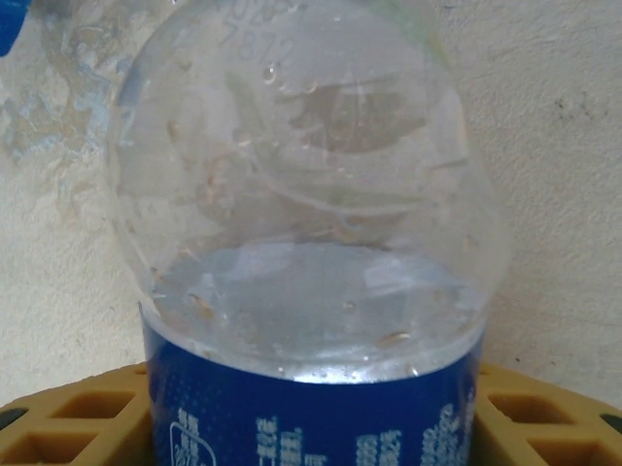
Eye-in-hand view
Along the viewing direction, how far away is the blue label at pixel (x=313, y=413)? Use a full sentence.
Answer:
The blue label at pixel (x=313, y=413) is at a depth of 5 cm.
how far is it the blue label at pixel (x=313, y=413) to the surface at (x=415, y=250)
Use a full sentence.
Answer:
The actual distance between the blue label at pixel (x=313, y=413) and the surface at (x=415, y=250) is close to 5 cm.
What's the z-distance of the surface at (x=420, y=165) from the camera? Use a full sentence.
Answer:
From the lens, the surface at (x=420, y=165) is about 9 cm away.
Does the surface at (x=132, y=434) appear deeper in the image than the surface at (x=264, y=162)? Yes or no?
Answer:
No.
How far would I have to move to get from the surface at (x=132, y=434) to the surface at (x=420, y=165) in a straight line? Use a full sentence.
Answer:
The distance from the surface at (x=132, y=434) to the surface at (x=420, y=165) is 8 cm.
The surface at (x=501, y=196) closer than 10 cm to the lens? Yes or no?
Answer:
Yes.
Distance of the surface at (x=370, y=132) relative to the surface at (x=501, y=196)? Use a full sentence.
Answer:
The Euclidean distance from the surface at (x=501, y=196) to the surface at (x=370, y=132) measures 3 cm.
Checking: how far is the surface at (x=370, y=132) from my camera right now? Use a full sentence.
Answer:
Measured from the camera, the surface at (x=370, y=132) is 9 cm away.
